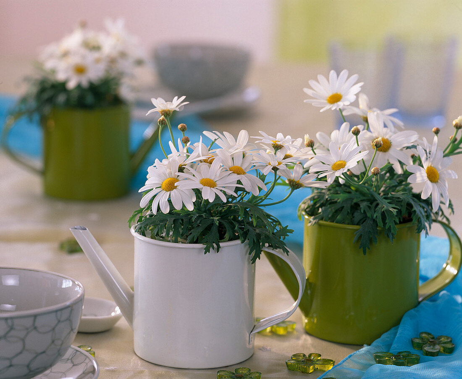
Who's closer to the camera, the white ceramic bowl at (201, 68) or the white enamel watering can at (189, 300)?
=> white enamel watering can
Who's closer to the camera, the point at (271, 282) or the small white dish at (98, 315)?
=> small white dish at (98, 315)
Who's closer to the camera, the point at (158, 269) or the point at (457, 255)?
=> point at (158, 269)
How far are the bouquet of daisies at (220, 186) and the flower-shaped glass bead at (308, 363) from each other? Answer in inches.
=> 5.6
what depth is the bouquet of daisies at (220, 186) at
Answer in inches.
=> 22.8
